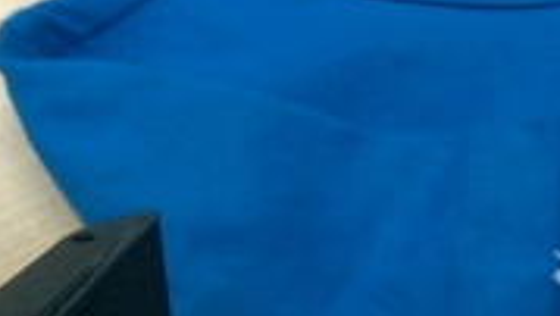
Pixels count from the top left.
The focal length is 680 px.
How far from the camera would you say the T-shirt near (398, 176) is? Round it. 13 centimeters.
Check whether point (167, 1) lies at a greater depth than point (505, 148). Yes.
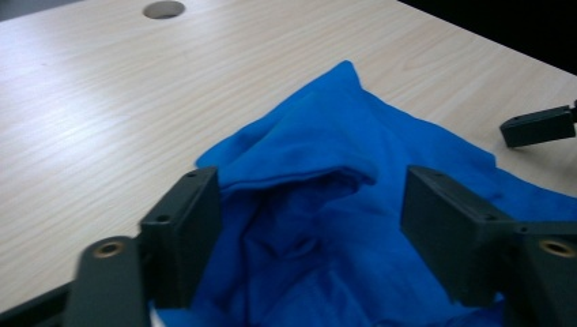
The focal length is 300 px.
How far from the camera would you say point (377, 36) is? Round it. 34 centimeters.
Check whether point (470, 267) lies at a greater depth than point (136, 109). No.
